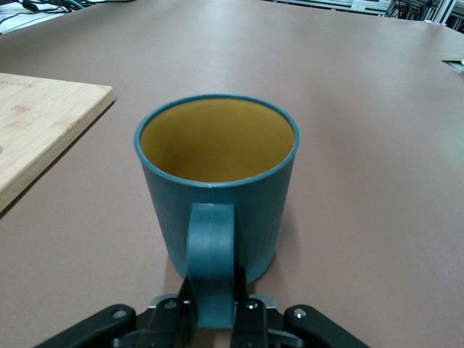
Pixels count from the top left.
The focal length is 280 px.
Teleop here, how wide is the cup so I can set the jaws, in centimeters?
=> 7.1 cm
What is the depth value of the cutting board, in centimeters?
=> 29.2 cm
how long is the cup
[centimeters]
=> 11.6 cm
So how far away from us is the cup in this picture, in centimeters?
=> 18.5 cm
